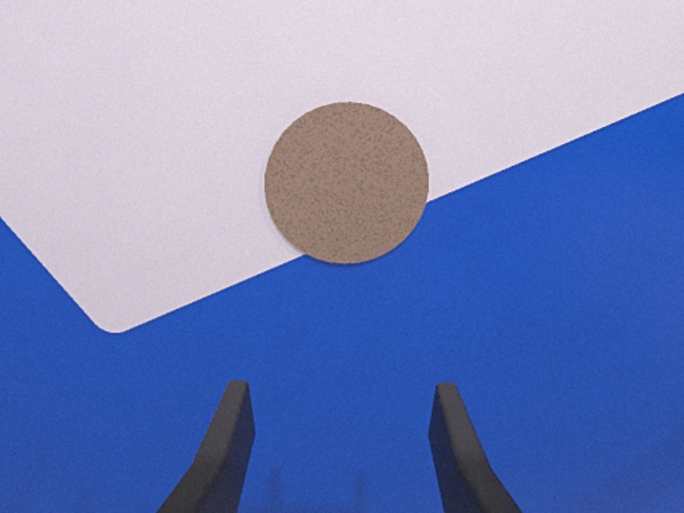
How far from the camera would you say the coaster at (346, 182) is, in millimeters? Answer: About 253 millimeters from the camera.
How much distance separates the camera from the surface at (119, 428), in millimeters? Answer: About 343 millimeters.
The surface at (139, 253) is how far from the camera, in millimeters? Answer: I'd say 272 millimeters.
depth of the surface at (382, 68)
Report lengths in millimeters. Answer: Looks like 229 millimeters.
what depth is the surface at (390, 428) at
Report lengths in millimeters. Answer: 358 millimeters from the camera.
